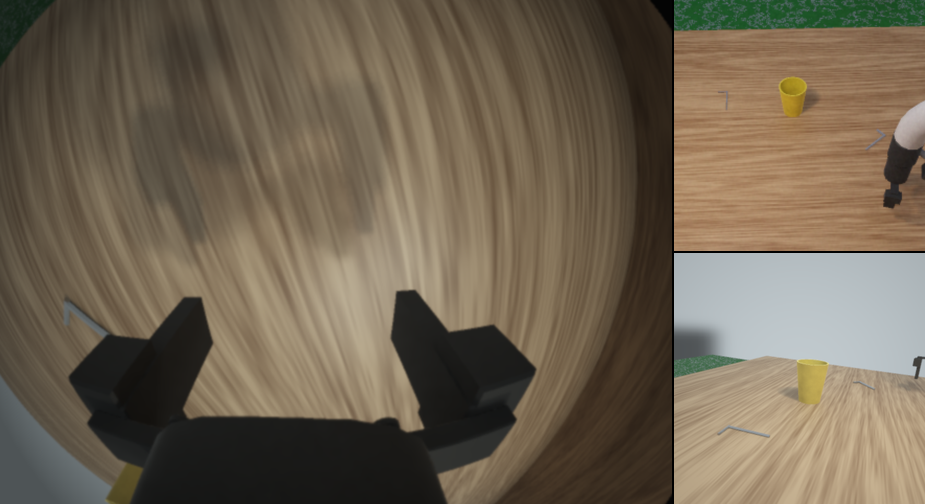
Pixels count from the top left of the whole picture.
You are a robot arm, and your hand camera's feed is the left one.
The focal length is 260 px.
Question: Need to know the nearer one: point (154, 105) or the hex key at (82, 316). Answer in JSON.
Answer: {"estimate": "point (154, 105)"}

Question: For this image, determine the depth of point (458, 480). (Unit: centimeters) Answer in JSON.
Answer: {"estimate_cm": 31.3}

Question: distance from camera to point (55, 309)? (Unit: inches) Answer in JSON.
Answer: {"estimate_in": 5.2}

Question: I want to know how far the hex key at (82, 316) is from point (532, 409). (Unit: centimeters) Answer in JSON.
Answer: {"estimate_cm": 53.2}

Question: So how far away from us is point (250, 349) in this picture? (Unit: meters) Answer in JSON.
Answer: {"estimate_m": 0.159}

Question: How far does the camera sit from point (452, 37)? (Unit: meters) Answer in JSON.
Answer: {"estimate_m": 0.108}

